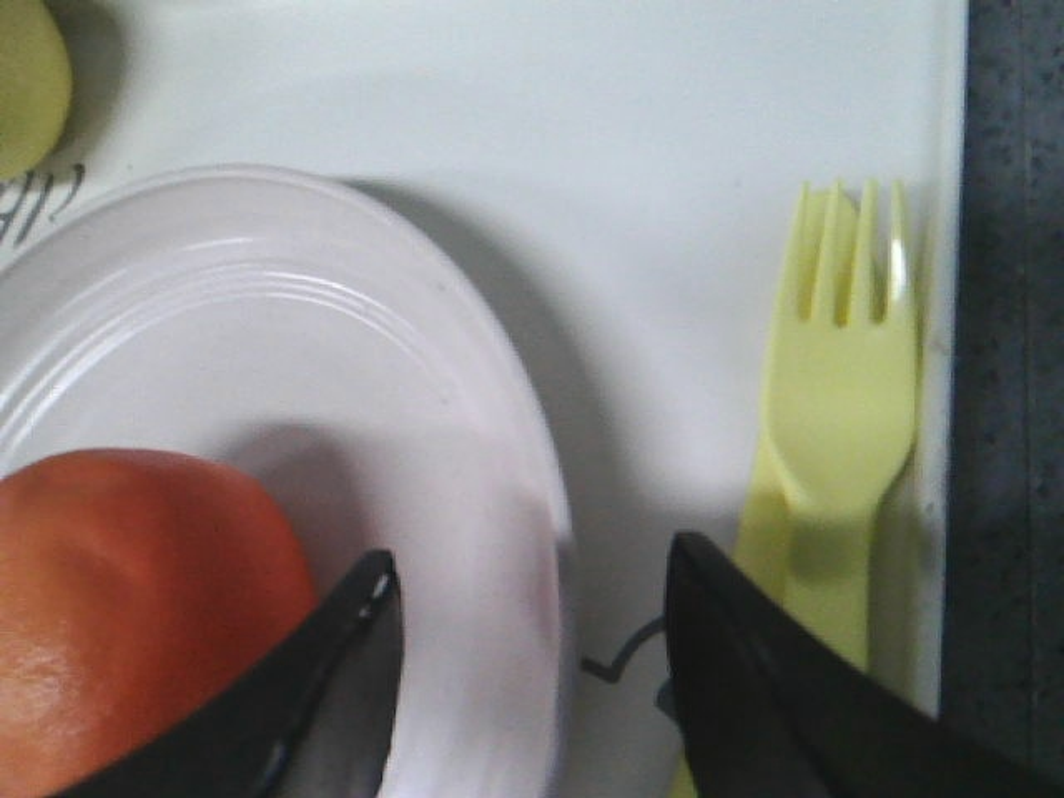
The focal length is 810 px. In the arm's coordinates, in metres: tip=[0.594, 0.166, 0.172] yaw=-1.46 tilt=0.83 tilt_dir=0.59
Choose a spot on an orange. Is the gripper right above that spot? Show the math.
Orange: pixel (133, 597)
Where the gripper would land: (623, 614)
Offset right in the image ≈ -0.062 m
Offset up in the image ≈ 0.003 m
Image right, in the arm's axes = (cos(yaw), sin(yaw)) = (cos(-1.46), sin(-1.46)) = (0.111, -0.994)
Image up, in the arm's axes = (-sin(yaw), cos(yaw)) = (0.994, 0.111)
Move = offset right × image right + offset up × image up = -0.062 × (0.111, -0.994) + 0.003 × (0.994, 0.111) = (-0.004, 0.062) m
New position = tip + move = (0.594, 0.166) + (-0.004, 0.062) = (0.590, 0.228) m
Distance to move = √((-0.004)² + 0.062²) = 0.062 m
Lined up (within 0.02 m)? 0.062 ≥ 0.02, so no
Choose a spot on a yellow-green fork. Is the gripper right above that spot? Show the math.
Yellow-green fork: pixel (842, 416)
Where the gripper would land: (623, 614)
Offset right in the image ≈ 0.041 m
Offset up in the image ≈ 0.028 m
Image right, in the arm's axes = (cos(yaw), sin(yaw)) = (cos(-1.46), sin(-1.46)) = (0.111, -0.994)
Image up, in the arm's axes = (-sin(yaw), cos(yaw)) = (0.994, 0.111)
Move = offset right × image right + offset up × image up = 0.041 × (0.111, -0.994) + 0.028 × (0.994, 0.111) = (0.032, -0.038) m
New position = tip + move = (0.594, 0.166) + (0.032, -0.038) = (0.626, 0.128) m
Distance to move = √(0.032² + (-0.038)²) = 0.050 m
Lined up (within 0.02 m)? 0.050 ≥ 0.02, so no
